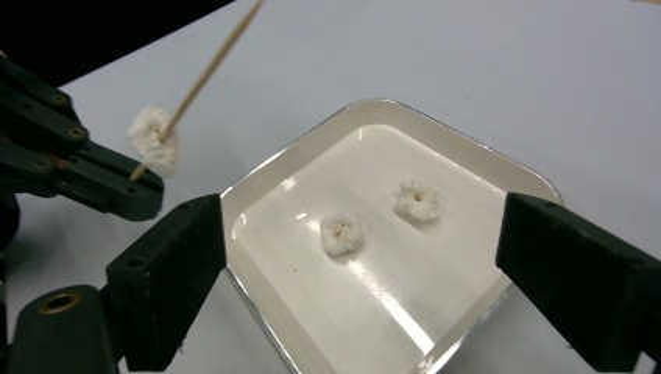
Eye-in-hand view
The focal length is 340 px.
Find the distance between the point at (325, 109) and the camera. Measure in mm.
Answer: 273 millimetres
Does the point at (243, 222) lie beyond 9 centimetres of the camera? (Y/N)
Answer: Y
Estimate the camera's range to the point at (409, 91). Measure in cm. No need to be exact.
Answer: 27 centimetres
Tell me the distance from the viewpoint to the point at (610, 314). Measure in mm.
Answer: 63 millimetres
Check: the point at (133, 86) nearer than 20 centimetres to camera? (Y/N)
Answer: N
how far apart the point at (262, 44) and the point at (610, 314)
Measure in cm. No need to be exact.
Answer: 38 centimetres
